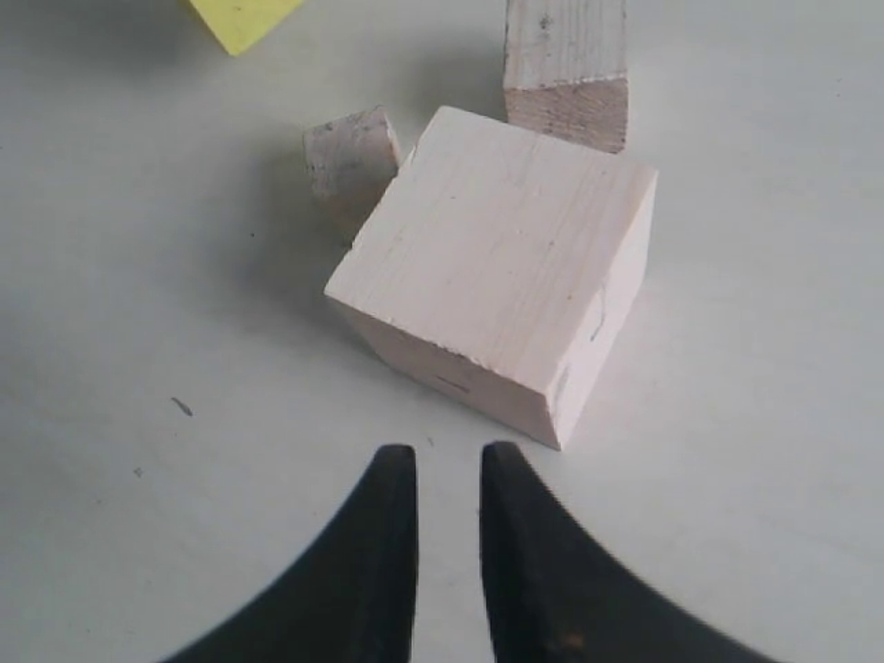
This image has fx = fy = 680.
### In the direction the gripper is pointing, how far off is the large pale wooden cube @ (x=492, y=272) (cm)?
roughly 10.0 cm

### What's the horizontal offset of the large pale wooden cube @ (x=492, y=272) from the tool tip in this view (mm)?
16 mm to the right

